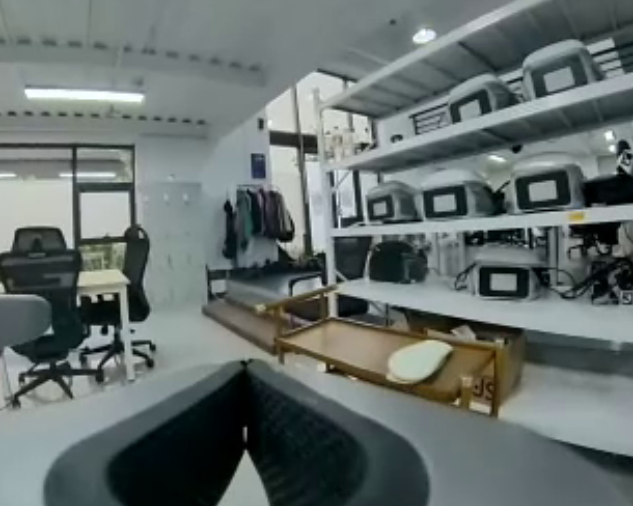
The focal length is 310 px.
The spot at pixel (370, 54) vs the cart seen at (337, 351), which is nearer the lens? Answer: cart seen at (337, 351)
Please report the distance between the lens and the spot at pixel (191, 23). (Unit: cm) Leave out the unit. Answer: 207
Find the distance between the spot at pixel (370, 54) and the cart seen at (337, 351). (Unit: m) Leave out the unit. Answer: 5.74
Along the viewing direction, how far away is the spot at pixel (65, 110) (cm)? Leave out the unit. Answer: 300
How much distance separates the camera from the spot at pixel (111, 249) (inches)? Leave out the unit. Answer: 156
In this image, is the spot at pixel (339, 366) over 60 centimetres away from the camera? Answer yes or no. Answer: Yes
